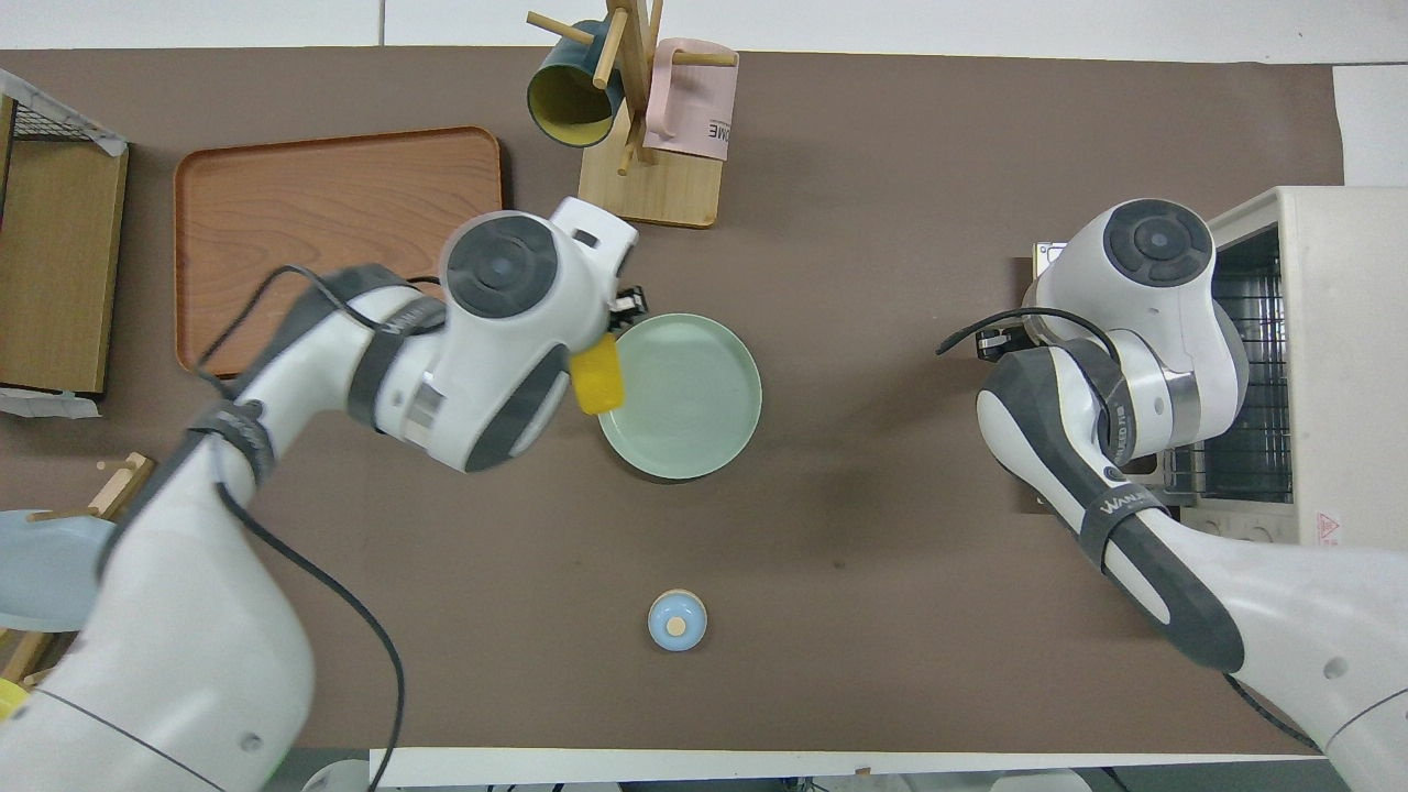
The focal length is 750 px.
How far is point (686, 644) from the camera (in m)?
0.812
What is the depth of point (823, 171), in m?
0.879
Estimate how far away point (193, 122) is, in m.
0.879
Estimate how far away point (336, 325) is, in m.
0.478
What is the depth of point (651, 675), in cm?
82.2
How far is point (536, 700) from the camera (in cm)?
81.9
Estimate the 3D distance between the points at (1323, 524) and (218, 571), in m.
0.819
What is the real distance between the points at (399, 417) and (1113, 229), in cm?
49.6
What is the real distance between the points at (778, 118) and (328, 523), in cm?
68.8
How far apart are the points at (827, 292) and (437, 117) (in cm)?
49.9
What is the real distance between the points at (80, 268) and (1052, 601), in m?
1.148
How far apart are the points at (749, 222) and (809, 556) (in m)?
0.387
